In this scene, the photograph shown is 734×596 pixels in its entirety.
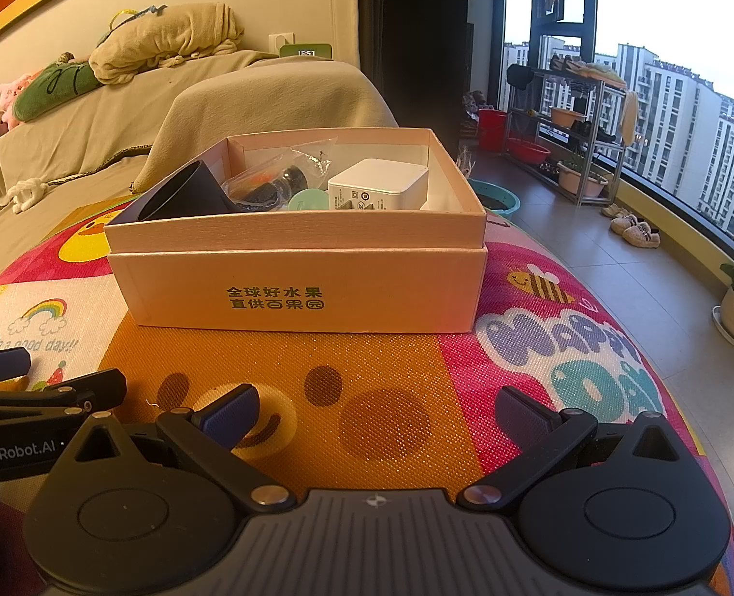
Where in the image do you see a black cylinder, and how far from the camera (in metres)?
(178, 195), 0.172 metres

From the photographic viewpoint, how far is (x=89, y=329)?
0.616 feet

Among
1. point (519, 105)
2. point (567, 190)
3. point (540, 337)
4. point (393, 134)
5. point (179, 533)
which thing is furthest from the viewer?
point (519, 105)

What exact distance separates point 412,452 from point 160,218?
170 millimetres

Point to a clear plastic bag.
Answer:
(280,176)

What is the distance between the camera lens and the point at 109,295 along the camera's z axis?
0.216 m

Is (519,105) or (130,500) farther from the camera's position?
(519,105)

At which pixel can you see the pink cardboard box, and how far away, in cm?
[299, 287], 16.8 cm

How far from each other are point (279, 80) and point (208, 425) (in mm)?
411

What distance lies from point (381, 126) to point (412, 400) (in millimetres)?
361

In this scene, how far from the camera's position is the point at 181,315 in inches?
7.20

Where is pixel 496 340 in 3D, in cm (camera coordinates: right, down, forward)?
(6.9, 2.3, 18.4)

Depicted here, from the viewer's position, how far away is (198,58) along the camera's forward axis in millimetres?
804

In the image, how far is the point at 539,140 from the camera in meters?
2.475

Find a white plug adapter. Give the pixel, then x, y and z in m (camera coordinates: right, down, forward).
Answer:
(379, 188), at (0.007, -0.068, 0.215)

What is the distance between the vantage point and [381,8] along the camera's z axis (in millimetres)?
601

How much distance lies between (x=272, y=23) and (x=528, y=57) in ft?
8.792

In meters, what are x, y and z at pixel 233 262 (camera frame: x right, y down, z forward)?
(-0.062, -0.016, 0.158)

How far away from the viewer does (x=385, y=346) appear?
7.16 inches

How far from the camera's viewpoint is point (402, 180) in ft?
0.746

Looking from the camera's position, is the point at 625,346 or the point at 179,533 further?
the point at 625,346
